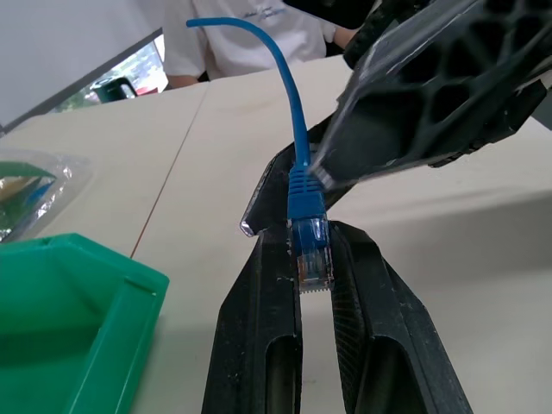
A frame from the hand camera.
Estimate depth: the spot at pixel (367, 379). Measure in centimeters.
Measured from the camera, the spot at pixel (367, 379) is 6 centimeters away.
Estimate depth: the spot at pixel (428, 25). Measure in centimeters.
Measured from the camera, the spot at pixel (428, 25) is 7 centimeters away.
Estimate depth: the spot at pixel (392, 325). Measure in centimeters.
Measured from the camera, the spot at pixel (392, 325) is 6 centimeters away.
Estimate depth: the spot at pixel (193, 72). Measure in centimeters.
Measured from the camera, the spot at pixel (193, 72) is 88 centimeters away.
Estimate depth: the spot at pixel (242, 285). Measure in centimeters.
Measured from the camera, the spot at pixel (242, 285) is 7 centimeters away.
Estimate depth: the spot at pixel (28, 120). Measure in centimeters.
Measured from the camera, the spot at pixel (28, 120) is 72 centimeters away.
